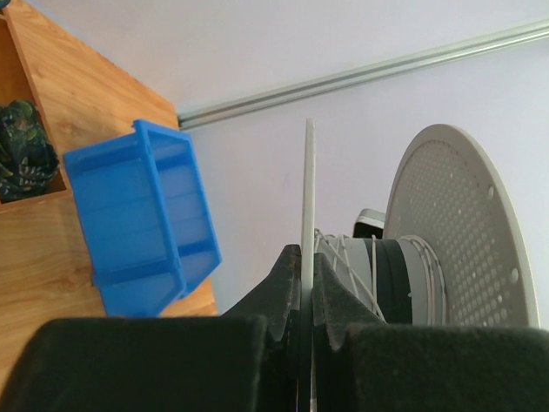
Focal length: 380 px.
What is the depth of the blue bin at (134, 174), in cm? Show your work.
Actual size ≈ 20.5 cm
Edges: (123, 137), (167, 306)
Size in the image = √((167 − 123)² + (306 − 137)²) = 175 px
Depth = focal length × actual size ÷ size in the image = 380 × 20.5 ÷ 175 = 44.5 cm
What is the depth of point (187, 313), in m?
0.68
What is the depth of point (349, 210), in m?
0.88
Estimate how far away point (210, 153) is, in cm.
91.7
